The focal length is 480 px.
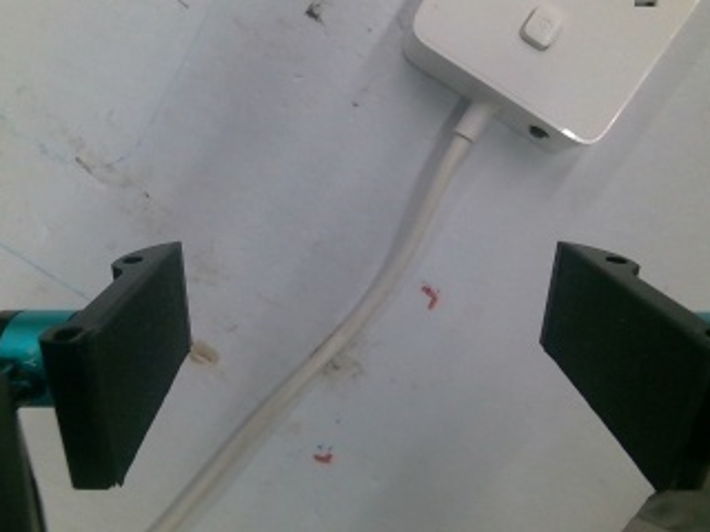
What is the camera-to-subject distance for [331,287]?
0.738ft

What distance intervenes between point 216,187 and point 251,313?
0.061 m

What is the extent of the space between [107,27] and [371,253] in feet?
0.514

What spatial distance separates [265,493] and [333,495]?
1.37 inches

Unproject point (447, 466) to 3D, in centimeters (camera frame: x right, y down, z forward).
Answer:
(4.5, 9.8, 23.8)

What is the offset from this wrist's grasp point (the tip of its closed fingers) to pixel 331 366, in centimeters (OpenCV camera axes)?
(-1.4, 4.1, 11.7)

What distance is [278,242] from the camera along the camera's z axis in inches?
8.73

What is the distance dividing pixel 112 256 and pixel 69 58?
92 mm

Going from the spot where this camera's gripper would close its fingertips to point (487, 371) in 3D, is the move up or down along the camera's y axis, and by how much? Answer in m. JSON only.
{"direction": "down", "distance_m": 0.042}

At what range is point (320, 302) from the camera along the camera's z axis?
8.90 inches

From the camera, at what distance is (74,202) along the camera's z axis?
0.219 m

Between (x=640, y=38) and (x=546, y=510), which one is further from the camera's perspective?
(x=546, y=510)

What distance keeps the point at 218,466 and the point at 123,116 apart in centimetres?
17.6

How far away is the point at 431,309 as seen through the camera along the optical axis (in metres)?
0.227

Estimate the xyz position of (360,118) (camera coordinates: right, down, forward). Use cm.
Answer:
(0.2, -6.5, 21.4)

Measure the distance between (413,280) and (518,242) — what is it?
0.050 meters

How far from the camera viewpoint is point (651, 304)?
81 millimetres

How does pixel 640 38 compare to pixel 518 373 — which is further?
pixel 518 373

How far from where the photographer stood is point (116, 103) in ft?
0.697

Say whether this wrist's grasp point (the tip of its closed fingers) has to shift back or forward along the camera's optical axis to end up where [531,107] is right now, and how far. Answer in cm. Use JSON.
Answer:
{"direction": "forward", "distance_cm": 7.1}

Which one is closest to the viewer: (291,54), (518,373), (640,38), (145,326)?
(145,326)

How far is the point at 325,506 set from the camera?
242mm

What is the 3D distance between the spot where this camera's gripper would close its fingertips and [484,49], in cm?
12.0

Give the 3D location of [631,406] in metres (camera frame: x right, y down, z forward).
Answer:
(0.047, 0.024, 0.085)

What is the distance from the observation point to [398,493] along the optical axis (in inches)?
9.48

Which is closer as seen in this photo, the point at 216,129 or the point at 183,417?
the point at 216,129

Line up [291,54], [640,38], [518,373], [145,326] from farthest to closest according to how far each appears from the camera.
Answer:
[518,373]
[291,54]
[640,38]
[145,326]
